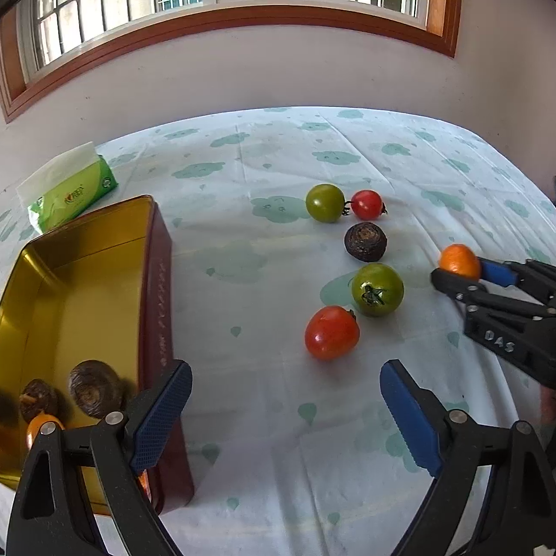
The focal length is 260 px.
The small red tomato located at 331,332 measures 0.033 metres across.
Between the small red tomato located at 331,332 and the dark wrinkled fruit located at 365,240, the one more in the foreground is the small red tomato.
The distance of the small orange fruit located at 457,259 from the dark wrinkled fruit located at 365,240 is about 0.078 metres.
